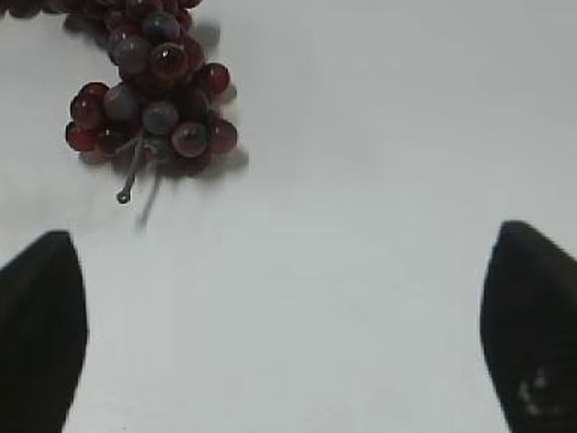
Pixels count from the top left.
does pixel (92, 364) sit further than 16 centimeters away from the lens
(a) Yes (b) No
(a) Yes
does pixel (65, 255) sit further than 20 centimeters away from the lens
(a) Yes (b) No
(b) No
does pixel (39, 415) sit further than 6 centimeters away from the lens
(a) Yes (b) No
(a) Yes
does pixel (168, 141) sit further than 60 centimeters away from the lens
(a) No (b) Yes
(a) No
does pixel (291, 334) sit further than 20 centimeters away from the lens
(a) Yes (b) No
(a) Yes
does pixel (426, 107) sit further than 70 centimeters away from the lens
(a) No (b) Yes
(a) No
